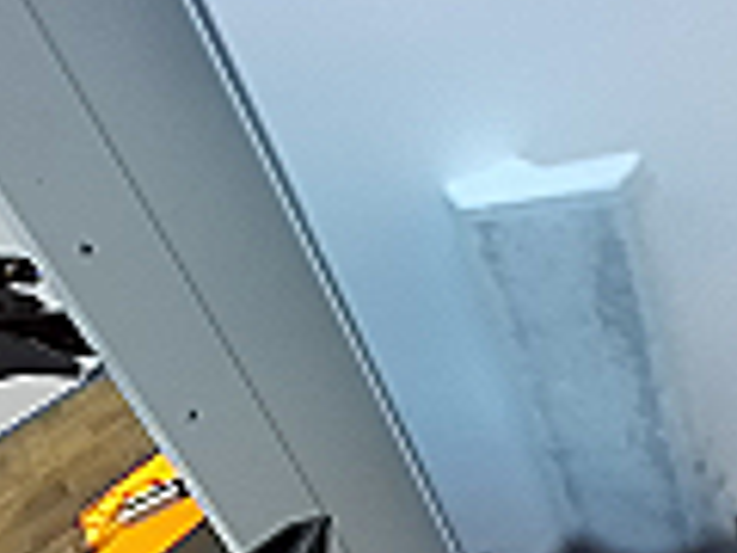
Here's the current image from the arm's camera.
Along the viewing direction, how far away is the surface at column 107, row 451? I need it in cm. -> 245.4 centimeters.
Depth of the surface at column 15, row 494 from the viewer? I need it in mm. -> 2453 millimeters.
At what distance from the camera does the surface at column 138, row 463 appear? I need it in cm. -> 224.2 centimeters.
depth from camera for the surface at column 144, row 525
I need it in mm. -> 1900 millimeters.
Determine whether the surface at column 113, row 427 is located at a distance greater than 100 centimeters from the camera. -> Yes.
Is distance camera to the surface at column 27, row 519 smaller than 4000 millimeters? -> Yes.
